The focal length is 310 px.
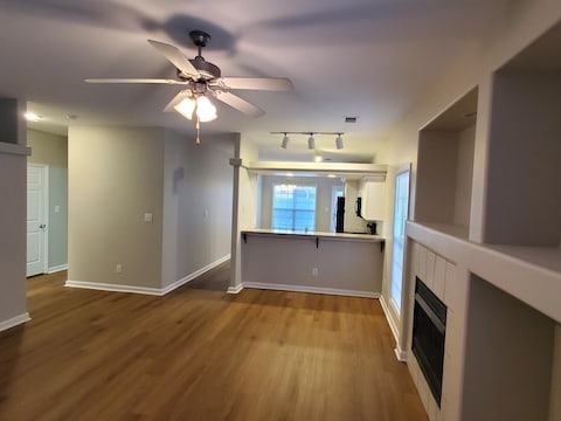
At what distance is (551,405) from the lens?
136 centimetres

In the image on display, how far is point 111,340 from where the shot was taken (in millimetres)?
3256

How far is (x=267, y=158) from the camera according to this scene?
24.1ft

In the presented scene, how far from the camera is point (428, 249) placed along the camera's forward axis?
2.27 metres

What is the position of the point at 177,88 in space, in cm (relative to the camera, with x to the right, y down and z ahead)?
(-95, -113, 294)

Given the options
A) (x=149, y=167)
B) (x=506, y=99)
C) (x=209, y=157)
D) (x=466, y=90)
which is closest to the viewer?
(x=506, y=99)

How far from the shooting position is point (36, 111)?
4.03 metres

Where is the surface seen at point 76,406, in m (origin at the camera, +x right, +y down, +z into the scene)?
(-1.43, 1.38, 2.27)

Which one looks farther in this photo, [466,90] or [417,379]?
[417,379]

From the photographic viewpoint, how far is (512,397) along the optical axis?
1.43 meters

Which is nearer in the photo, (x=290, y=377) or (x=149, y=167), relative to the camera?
(x=290, y=377)

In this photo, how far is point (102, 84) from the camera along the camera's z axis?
9.47ft

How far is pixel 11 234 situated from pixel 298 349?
3.36 m

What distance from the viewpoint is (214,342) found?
10.7ft

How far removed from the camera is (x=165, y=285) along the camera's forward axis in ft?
15.6

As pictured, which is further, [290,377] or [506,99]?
[290,377]

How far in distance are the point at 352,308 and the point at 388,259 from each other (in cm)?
85

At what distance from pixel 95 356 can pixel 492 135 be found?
3.53m

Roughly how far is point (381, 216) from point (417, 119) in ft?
6.87

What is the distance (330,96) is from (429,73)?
904 mm

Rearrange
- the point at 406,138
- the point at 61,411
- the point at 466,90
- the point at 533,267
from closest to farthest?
the point at 533,267 → the point at 466,90 → the point at 61,411 → the point at 406,138

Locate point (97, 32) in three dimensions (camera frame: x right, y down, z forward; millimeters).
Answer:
(-1094, -1071, 1927)

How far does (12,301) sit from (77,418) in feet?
7.16
